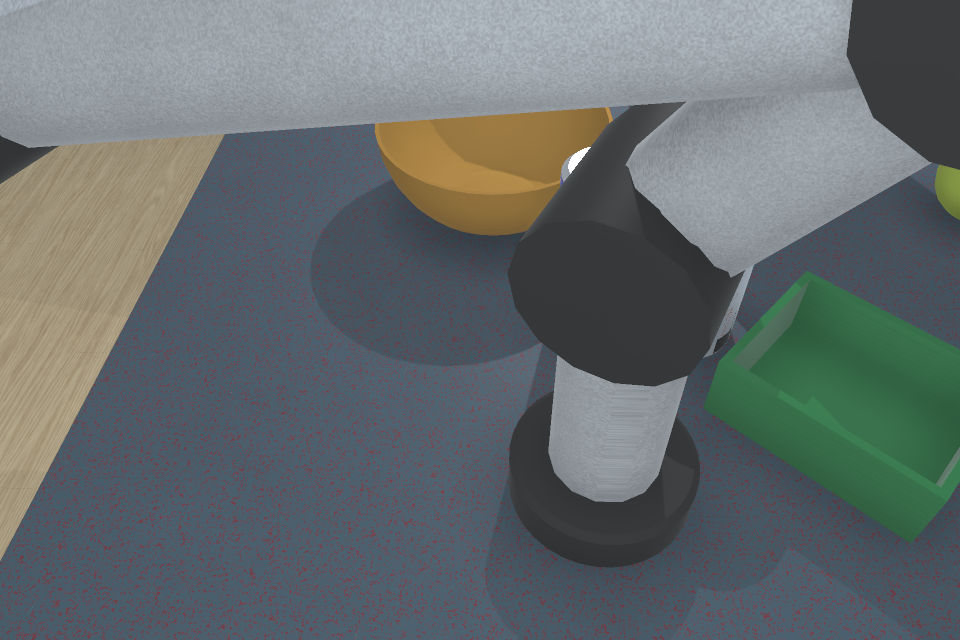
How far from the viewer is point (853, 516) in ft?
1.478

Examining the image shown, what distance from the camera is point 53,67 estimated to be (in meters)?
0.257

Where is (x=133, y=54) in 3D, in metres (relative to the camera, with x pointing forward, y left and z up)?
(0.246, 0.110, 0.084)

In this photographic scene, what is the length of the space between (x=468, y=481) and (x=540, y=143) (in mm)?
326

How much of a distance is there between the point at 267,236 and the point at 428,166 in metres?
0.146

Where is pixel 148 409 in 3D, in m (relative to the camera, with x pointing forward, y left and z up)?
(0.509, 0.218, -0.059)

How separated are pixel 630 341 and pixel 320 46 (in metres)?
0.156

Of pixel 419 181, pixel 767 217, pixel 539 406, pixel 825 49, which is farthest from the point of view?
pixel 419 181

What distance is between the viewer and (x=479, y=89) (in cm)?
22.7

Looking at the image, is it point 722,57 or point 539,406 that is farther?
point 539,406

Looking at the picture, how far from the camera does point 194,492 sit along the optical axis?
46.7 cm

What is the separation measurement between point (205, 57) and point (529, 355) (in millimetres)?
337

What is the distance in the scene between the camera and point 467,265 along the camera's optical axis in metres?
0.598

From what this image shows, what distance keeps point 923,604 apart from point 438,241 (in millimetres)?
401

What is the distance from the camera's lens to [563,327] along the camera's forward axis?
0.315 metres

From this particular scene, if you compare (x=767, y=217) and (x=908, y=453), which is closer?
(x=767, y=217)

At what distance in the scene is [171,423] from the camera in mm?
501

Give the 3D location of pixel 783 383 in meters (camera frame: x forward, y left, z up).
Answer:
(0.513, -0.201, -0.042)

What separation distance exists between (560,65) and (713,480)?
1.072ft

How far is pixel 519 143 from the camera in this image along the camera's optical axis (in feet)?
2.220

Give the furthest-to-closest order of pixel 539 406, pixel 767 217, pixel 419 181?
pixel 419 181 > pixel 539 406 > pixel 767 217

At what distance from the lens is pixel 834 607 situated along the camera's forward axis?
41.5 cm

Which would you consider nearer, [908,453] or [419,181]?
[908,453]
